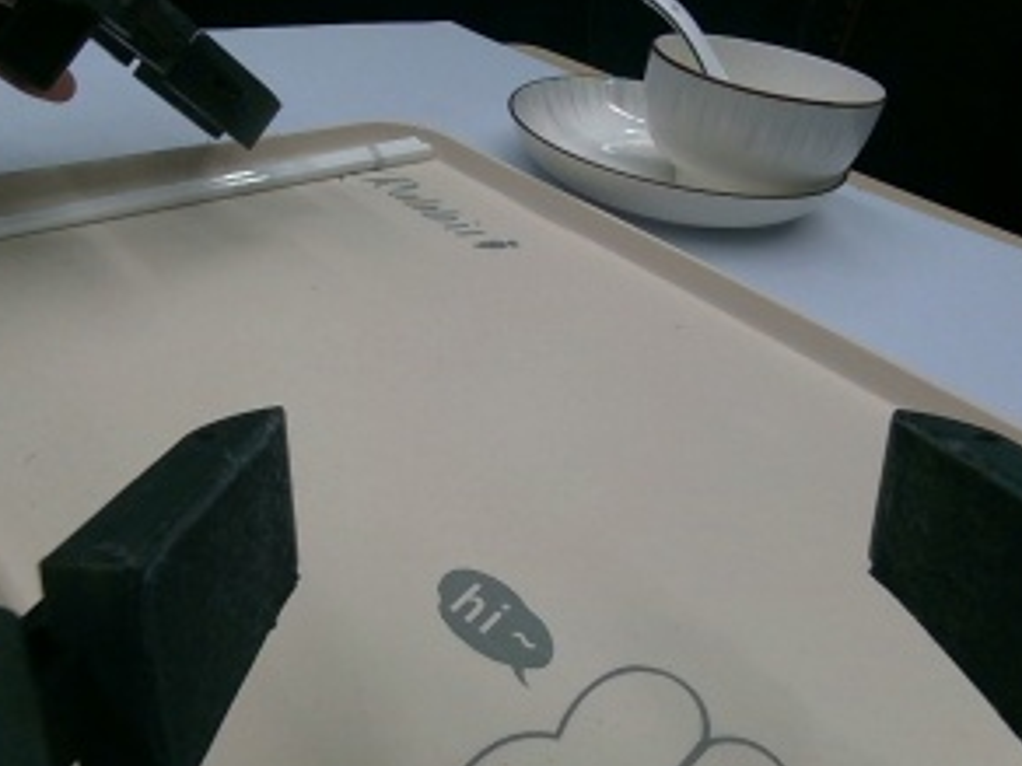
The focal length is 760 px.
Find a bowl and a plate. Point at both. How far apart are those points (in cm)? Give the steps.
Bowl: pixel (764, 131), depth ≈ 34.2 cm
Plate: pixel (575, 113), depth ≈ 45.8 cm
Offset across the image ≈ 9.2 cm
Depth offset = 45.8 - 34.2 = 11.6 cm
Distance = sqrt(offset across the image^2 + depth offset^2) = sqrt(9.2^2 + 11.6^2) = 14.8 cm
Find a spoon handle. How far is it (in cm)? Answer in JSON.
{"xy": [698, 43], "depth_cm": 39.6}
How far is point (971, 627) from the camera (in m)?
0.09
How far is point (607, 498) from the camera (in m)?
0.21
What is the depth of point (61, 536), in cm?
17.9
